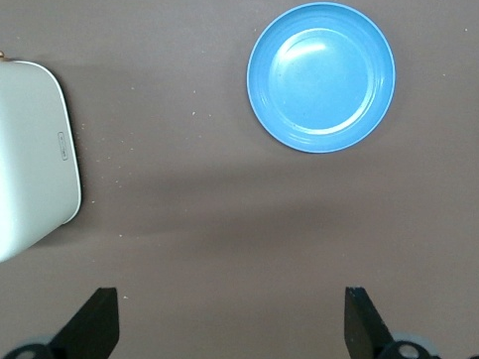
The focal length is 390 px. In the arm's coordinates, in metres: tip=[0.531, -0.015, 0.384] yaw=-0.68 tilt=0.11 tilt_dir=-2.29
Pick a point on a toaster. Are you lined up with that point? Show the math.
Toaster: at (8, 179)
Where the gripper would land: (250, 139)
Offset right in the picture ≈ -0.248 m
Offset up in the picture ≈ -0.009 m
Picture right, in the arm's axes = (cos(yaw), sin(yaw)) = (cos(-0.68), sin(-0.68)) = (0.778, -0.629)
Picture up, in the arm's axes = (-sin(yaw), cos(yaw)) = (0.629, 0.778)
Move = offset right × picture right + offset up × picture up = -0.248 × (0.778, -0.629) + (-0.009) × (0.629, 0.778) = (-0.199, 0.149) m
Goal = tip + move = (0.531, -0.015) + (-0.199, 0.149) = (0.332, 0.134) m
Distance to move = √((-0.199)² + 0.149²) = 0.249 m
Lined up (within 0.02 m)? 0.249 ≥ 0.02, so no
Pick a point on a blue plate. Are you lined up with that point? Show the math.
Blue plate: at (320, 70)
Where the gripper would land: (250, 139)
Offset right in the picture ≈ 0.098 m
Offset up in the picture ≈ 0.093 m
Picture right, in the arm's axes = (cos(yaw), sin(yaw)) = (cos(-0.68), sin(-0.68)) = (0.778, -0.629)
Picture up, in the arm's axes = (-sin(yaw), cos(yaw)) = (0.629, 0.778)
Move = offset right × picture right + offset up × picture up = 0.098 × (0.778, -0.629) + 0.093 × (0.629, 0.778) = (0.135, 0.011) m
Goal = tip + move = (0.531, -0.015) + (0.135, 0.011) = (0.666, -0.004) m
Distance to move = √(0.135² + 0.011²) = 0.135 m
Lined up (within 0.02 m)? 0.135 ≥ 0.02, so no
